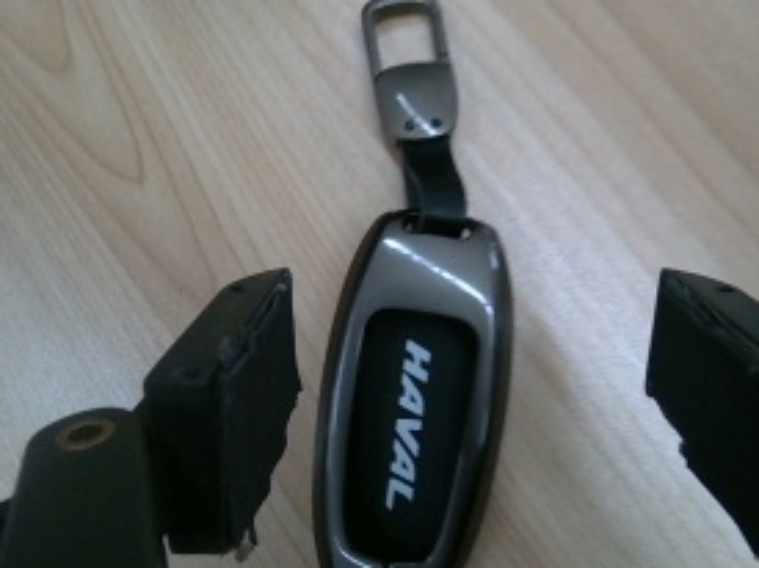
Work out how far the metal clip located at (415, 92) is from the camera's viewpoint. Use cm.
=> I'd say 15.0 centimeters.
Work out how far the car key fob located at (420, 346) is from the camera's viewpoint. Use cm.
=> I'd say 13.1 centimeters.
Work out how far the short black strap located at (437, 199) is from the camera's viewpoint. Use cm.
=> I'd say 13.8 centimeters.
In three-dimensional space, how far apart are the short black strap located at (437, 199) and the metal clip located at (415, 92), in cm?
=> approx 3.1 centimeters
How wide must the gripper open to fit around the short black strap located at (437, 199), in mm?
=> Probably around 12 millimeters.
